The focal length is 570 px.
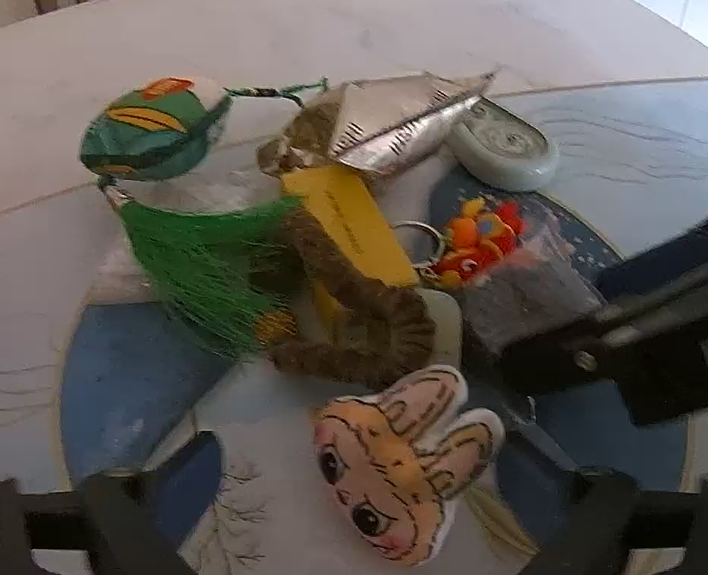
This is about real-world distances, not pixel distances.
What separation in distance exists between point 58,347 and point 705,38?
92.40 inches

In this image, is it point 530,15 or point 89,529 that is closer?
point 89,529

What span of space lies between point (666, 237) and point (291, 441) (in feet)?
0.677

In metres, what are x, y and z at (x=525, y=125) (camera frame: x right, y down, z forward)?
(0.091, -0.086, 0.284)

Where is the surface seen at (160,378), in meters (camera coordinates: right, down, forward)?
(-0.070, 0.033, 0.197)

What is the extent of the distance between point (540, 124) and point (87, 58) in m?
0.321

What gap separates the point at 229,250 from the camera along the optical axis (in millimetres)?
205

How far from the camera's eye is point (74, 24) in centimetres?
41.3

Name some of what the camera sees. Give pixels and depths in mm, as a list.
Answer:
- bunny-face plush (403, 476): 138 mm
- green tasselled pouch (152, 134): 195 mm
- brown furry strip (409, 331): 166 mm

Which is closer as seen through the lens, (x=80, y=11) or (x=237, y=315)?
(x=237, y=315)

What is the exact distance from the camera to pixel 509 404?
184mm

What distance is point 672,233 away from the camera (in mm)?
257

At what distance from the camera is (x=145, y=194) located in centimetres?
21.6

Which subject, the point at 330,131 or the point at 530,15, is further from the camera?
the point at 530,15

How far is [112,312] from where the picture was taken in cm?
21.6

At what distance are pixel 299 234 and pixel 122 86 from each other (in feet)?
0.764

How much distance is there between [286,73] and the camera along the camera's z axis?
0.342 metres

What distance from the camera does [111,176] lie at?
217 mm
